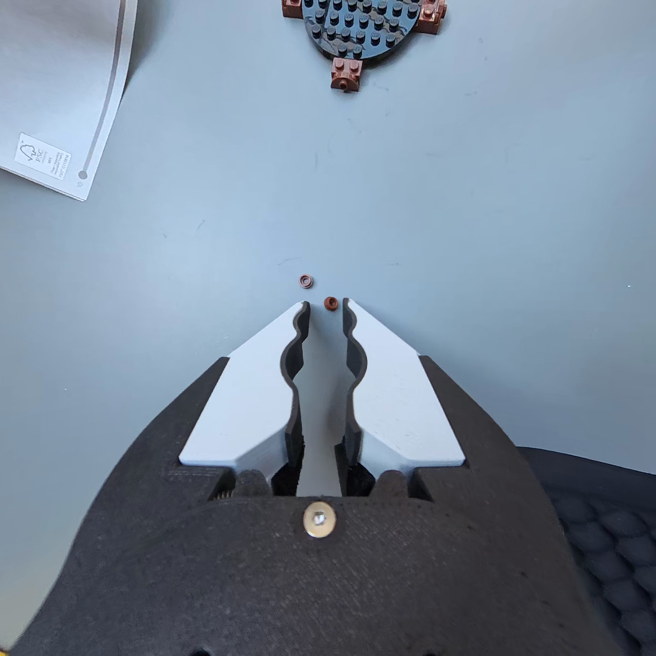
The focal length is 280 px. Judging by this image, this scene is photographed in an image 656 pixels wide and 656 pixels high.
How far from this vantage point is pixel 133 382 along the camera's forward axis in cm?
16.8

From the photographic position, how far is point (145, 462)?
63mm

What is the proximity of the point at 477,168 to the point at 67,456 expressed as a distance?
0.295 meters

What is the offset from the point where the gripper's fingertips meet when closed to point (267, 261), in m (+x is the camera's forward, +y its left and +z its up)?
(0.007, 0.035, 0.024)

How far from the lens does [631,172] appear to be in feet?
0.461

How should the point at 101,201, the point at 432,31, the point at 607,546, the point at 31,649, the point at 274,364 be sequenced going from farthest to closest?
the point at 101,201 → the point at 432,31 → the point at 607,546 → the point at 274,364 → the point at 31,649

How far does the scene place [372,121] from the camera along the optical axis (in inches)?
6.02

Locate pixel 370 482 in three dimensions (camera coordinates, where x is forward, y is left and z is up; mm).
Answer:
(152, -24, -85)

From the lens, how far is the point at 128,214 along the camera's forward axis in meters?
0.167

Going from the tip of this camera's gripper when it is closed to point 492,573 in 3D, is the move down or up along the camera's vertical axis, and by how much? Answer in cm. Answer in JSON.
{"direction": "down", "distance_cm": 5.3}

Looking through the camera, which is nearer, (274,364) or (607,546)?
(274,364)

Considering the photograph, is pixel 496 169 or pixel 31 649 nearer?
pixel 31 649

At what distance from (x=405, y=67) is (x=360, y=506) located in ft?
0.673

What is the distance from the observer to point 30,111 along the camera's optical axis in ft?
0.526

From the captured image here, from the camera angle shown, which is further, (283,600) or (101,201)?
(101,201)

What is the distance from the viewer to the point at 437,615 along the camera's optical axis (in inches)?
1.57

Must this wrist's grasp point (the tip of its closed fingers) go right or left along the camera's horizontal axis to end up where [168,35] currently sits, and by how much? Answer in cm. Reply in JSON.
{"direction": "left", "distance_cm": 9.4}

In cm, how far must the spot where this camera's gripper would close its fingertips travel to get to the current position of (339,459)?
8.9

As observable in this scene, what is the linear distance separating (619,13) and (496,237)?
0.126 meters

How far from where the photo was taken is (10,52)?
14.6 centimetres

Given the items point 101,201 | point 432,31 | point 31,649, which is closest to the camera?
point 31,649

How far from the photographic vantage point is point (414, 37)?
0.150 meters

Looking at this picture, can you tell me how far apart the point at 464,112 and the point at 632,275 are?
122mm

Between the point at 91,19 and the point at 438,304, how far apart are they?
242 millimetres

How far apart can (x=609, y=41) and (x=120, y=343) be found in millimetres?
313

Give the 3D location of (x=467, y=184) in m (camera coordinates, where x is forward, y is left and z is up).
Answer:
(0.148, -0.075, 0.077)

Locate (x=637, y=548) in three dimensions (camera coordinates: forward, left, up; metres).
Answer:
(0.125, -0.141, -0.100)
